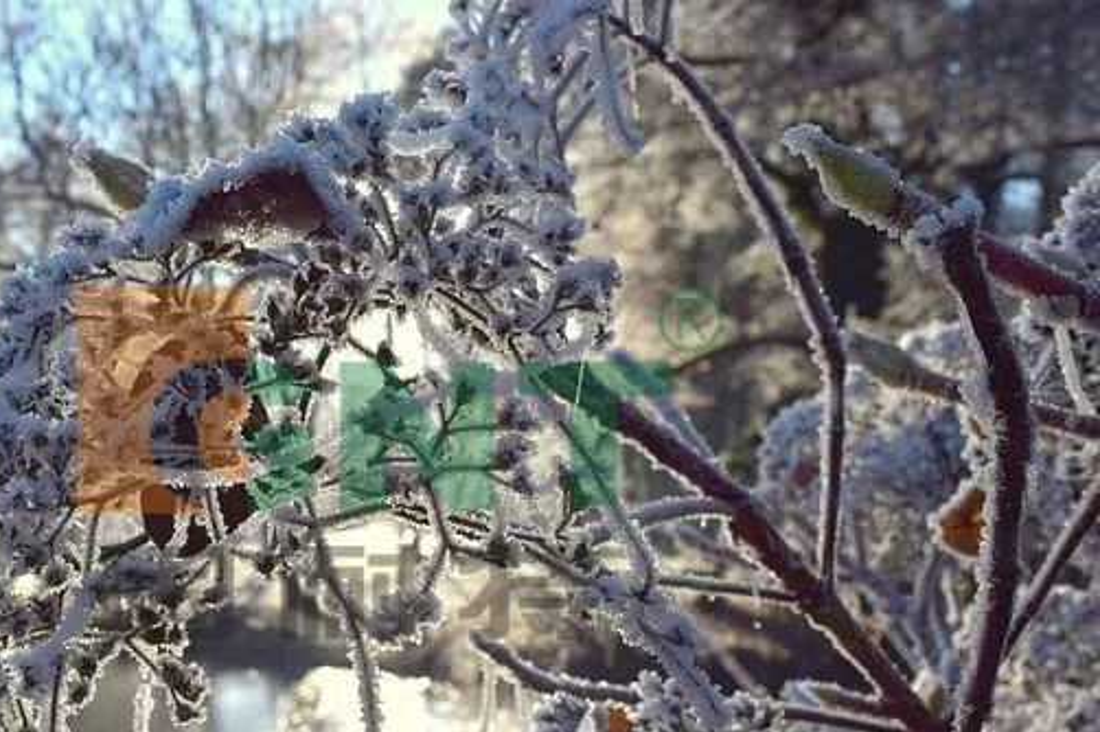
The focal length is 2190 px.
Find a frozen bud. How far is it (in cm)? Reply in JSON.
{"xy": [857, 180], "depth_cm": 39.1}
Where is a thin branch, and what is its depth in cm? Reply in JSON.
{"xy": [1000, 513], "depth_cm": 43.0}
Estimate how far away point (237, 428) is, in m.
0.38
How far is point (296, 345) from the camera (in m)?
0.39
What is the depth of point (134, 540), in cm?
37.6
